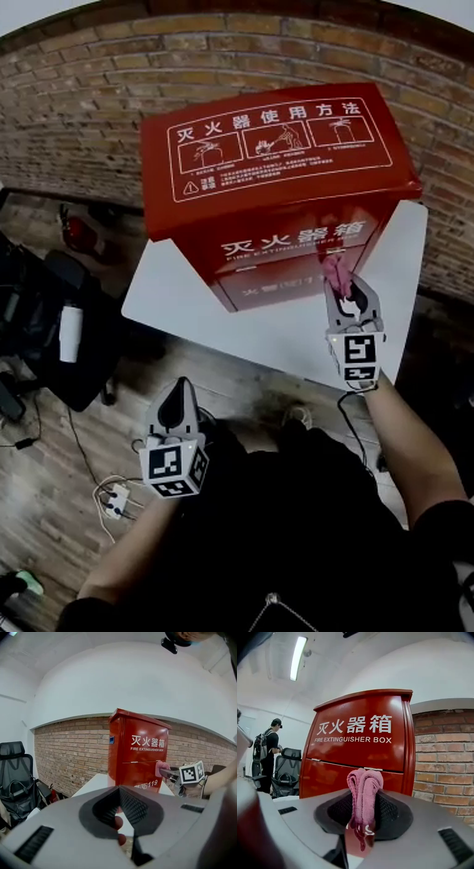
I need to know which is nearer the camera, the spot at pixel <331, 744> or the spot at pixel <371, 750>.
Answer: spot at pixel <371, 750>
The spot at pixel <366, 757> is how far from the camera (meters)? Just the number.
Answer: 0.139
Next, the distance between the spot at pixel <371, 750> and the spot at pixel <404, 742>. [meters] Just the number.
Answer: 0.069
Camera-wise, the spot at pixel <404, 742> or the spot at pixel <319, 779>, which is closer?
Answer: spot at pixel <404, 742>
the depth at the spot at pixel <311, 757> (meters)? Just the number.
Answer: 0.207
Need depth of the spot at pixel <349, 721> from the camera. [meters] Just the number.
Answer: 0.174
